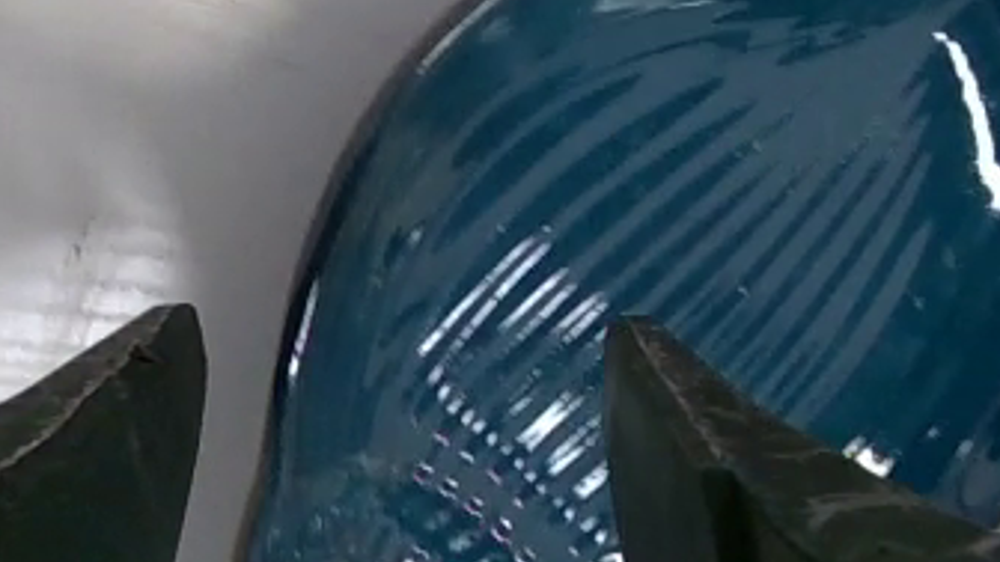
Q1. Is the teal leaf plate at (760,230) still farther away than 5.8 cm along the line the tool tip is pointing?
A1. No.

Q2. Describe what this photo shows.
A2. This is a close-up view from a gripper, with two dark, worn fingers reaching in from the bottom. A glossy blue object with a curved edge and ridged lines fills most of the frame, reflecting bright spots of light. A shiny grey surface is visible on the left.

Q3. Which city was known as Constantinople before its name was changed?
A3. Istanbul

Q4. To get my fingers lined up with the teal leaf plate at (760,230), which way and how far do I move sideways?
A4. Right by 5.7 cm.

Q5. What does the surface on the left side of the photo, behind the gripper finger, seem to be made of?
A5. It looks like smooth, shiny metal, perhaps stainless steel.

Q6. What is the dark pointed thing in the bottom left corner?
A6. It appears to be one of the gripper's fingers.

